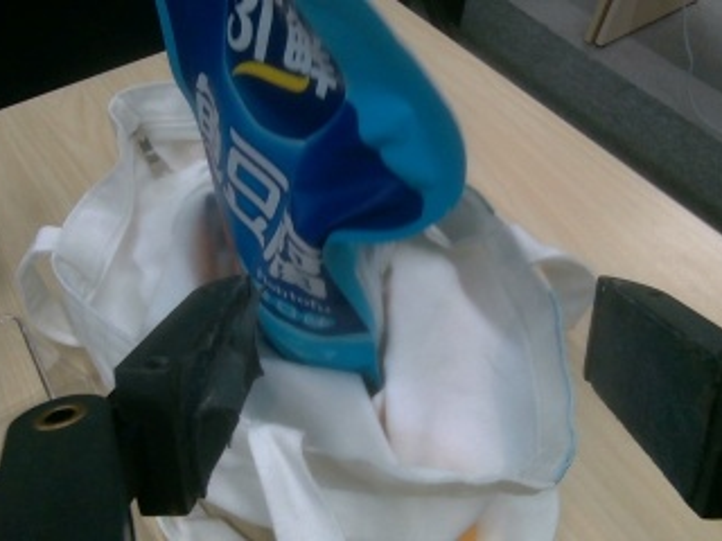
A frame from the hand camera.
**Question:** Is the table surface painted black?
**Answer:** No, it's light wood-coloured.

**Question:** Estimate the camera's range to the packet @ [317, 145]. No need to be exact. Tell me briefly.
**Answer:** The packet @ [317, 145] appears at a camera distance of 0.15 metres.

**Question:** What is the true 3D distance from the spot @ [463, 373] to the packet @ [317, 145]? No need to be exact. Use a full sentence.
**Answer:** The straight-line distance between the spot @ [463, 373] and the packet @ [317, 145] is 0.16 metres.

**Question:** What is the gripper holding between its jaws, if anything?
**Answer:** The gripper doesn't appear to be holding anything, as its dark jaws are wide open.

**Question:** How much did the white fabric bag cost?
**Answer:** Can't tell from the photo.

